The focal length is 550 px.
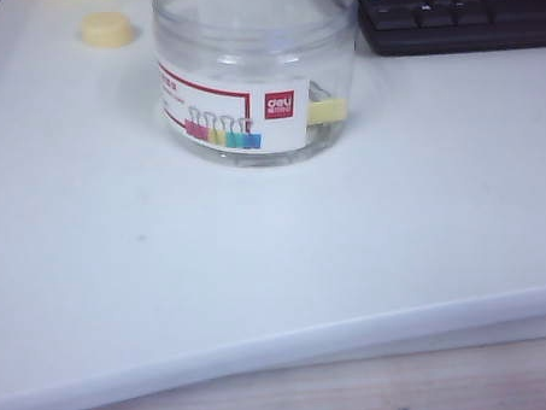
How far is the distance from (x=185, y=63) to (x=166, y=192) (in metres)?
0.06

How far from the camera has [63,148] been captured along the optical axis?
0.914 ft

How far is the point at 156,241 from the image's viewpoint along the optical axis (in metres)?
0.23

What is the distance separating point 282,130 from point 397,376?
0.12 metres

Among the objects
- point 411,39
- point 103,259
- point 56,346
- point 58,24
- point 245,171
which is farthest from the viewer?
point 58,24

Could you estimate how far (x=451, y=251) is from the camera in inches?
8.87

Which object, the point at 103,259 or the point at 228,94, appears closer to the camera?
the point at 103,259

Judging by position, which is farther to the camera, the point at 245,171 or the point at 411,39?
the point at 411,39

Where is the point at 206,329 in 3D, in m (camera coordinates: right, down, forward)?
(-0.024, 0.045, 0.194)

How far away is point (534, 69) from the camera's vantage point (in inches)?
13.64

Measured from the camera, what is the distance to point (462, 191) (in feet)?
0.84

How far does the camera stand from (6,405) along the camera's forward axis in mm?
172

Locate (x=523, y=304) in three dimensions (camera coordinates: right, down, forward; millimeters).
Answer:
(95, 38, 209)

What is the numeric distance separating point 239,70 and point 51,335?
0.13m

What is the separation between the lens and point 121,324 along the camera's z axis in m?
0.20

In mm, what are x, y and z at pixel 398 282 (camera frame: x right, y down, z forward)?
(49, 30, 212)

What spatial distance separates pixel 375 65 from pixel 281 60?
131 millimetres

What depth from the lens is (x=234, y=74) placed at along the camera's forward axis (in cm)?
23.8

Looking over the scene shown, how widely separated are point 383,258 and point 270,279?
0.05 m

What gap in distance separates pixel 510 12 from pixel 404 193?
0.19 metres

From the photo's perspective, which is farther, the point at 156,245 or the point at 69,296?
the point at 156,245

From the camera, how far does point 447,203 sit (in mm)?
249

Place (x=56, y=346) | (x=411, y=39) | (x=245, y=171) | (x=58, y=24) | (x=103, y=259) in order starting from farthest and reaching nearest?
(x=58, y=24)
(x=411, y=39)
(x=245, y=171)
(x=103, y=259)
(x=56, y=346)
